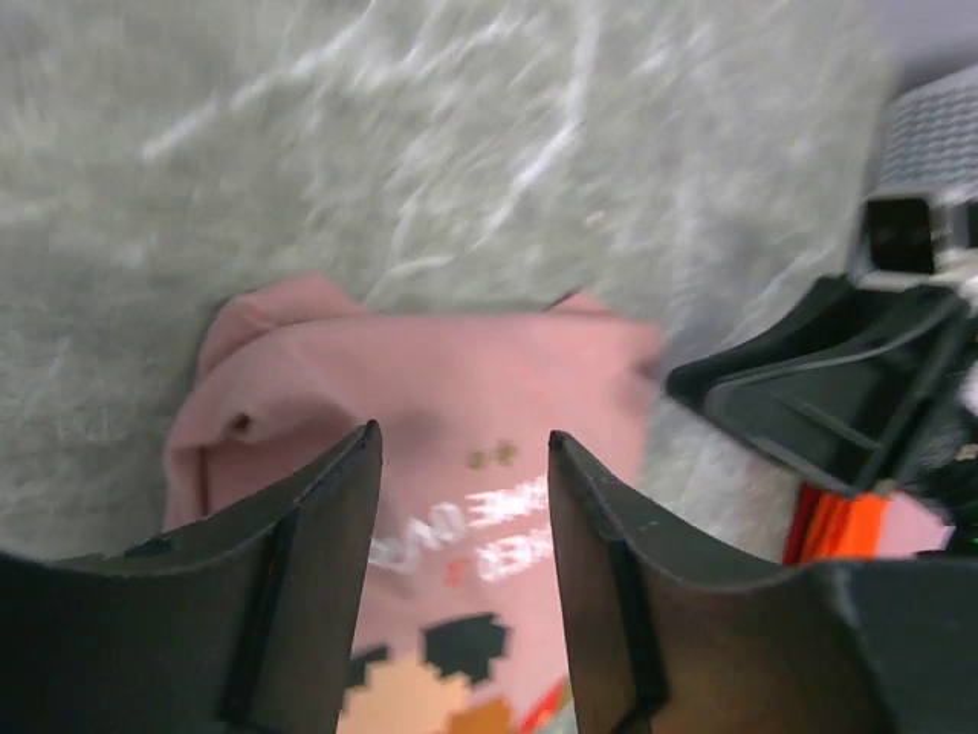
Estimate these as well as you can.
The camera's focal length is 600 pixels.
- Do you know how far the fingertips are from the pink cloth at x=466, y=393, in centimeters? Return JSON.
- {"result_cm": 6.3}
